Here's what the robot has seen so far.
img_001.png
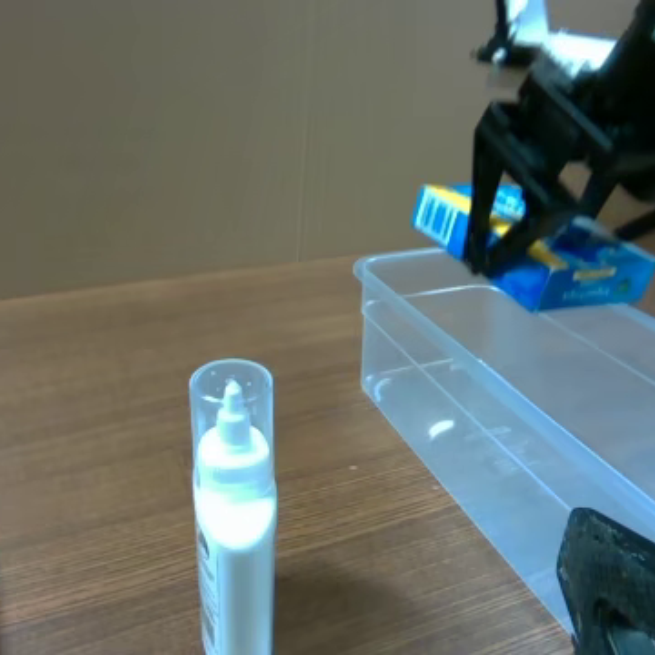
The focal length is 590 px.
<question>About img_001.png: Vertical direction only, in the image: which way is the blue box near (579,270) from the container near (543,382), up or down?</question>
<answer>up</answer>
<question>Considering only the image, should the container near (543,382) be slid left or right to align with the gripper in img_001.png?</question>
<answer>left</answer>
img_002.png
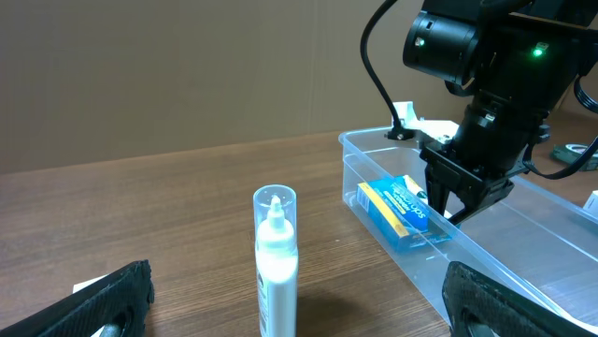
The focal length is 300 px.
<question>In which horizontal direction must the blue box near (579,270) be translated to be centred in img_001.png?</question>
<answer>left</answer>
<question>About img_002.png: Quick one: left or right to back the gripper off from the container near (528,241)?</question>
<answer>left</answer>
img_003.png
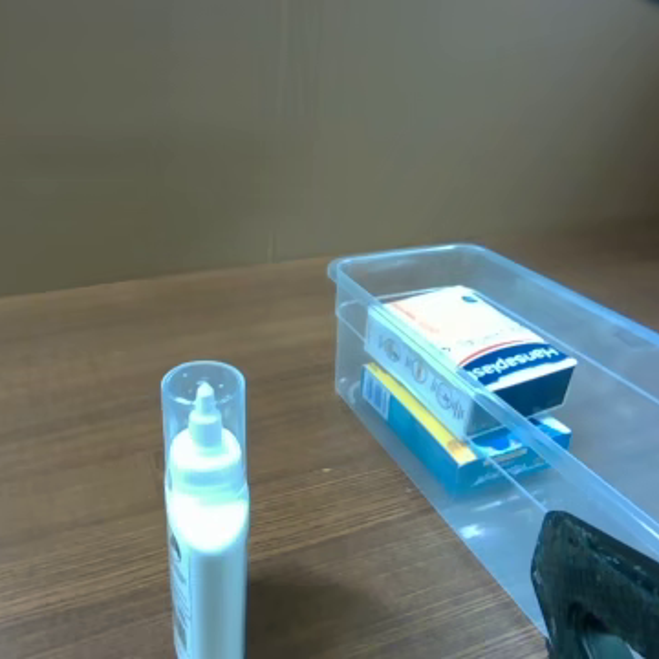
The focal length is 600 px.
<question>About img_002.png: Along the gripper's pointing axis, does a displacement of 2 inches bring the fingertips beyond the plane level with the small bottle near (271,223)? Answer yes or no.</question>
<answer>no</answer>
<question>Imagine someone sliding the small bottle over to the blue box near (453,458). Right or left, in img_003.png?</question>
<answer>right</answer>
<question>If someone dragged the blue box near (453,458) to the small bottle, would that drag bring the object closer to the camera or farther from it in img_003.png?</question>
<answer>closer</answer>
